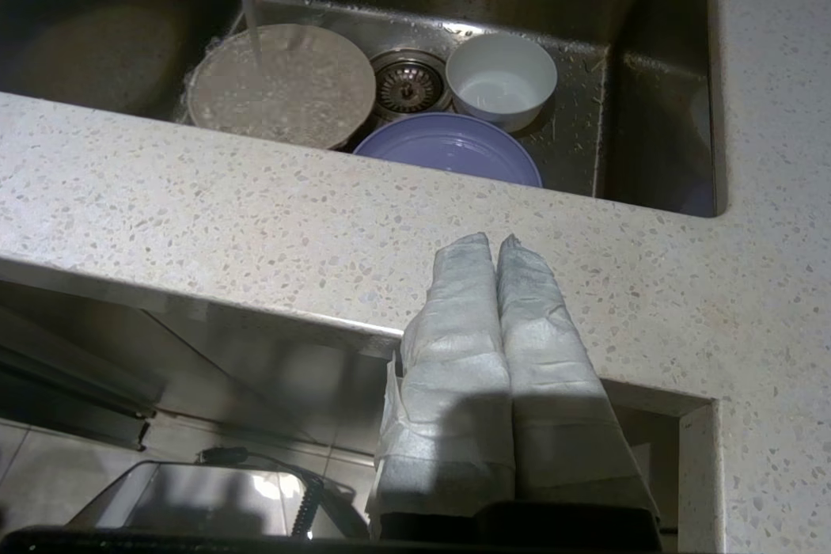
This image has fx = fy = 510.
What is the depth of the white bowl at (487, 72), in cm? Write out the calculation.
Physical span ≈ 12.1 cm
Opposite edges: (450, 57), (548, 98)
Apparent span = √((548 − 450)² + (98 − 57)²) = 106 px
Depth = focal length × physical span / apparent span = 510 × 12.1 / 106 = 58.2 cm
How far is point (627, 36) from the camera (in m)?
0.559
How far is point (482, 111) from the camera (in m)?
0.533
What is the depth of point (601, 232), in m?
0.260
